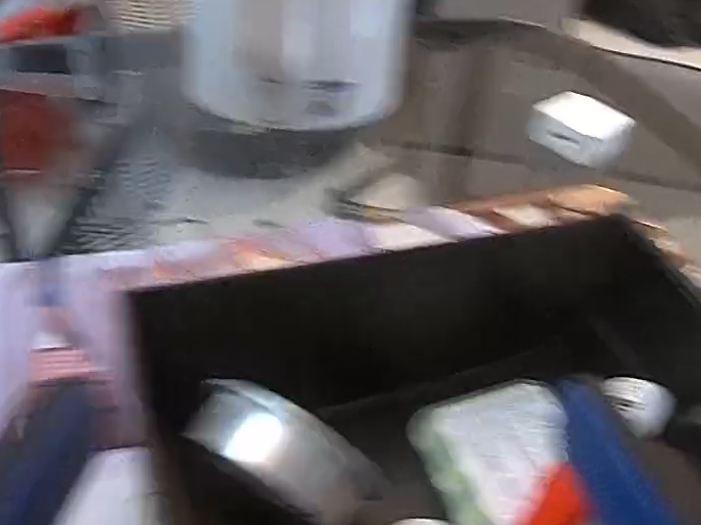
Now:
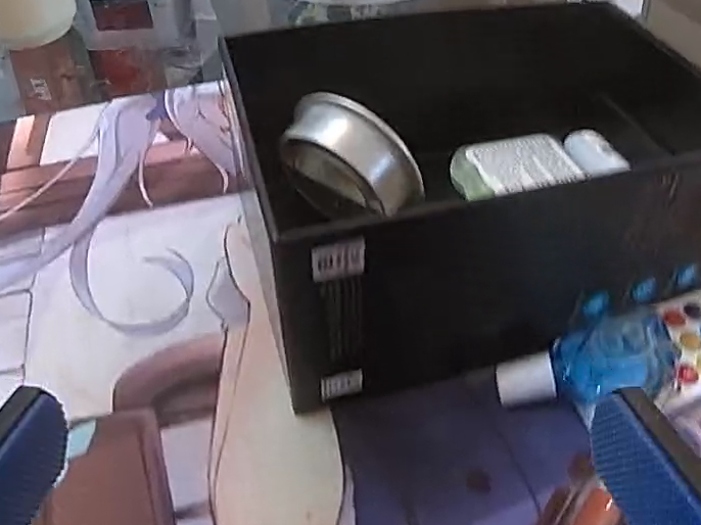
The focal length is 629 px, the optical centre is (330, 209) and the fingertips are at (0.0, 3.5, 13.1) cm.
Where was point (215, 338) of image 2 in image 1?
out of view
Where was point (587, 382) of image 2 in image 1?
out of view
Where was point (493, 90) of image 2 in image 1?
[465, 326]
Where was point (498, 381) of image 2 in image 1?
out of view
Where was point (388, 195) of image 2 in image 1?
[329, 508]
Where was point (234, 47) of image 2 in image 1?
[133, 297]
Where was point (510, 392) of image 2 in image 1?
out of view
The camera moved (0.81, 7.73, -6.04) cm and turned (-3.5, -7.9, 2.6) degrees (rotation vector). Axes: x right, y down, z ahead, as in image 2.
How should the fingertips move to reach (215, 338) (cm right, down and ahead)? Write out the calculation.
Same point in image 1: out of view, so can't triangulate
Depth by eye ≈ 20.9 cm
Right of the camera = (x − centre x) × depth ÷ focal length = (215 − 330) × 20.9 ÷ 629 = -3.8 cm
Down from the camera = (y − centre y) × depth ÷ focal length = (338 − 209) × 20.9 ÷ 629 = 4.3 cm
From the fingertips = (right, down, depth) − fingertips = (-3.8, 4.3, 20.9) − (0.0, 3.5, 13.1) = (-3.8, 0.8, 7.8) cm
Between the fingers? no
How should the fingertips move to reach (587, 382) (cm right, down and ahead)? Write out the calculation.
Same point in image 1: out of view, so can't triangulate
Depth by eye ≈ 17.3 cm
Right of the camera ≈ 7.7 cm
Down from the camera ≈ 5.2 cm
From the fingertips = (right, down, depth) − fingertips = (7.7, 5.2, 17.3) − (0.0, 3.5, 13.1) = (7.7, 1.7, 4.2) cm
Between the fingers? no
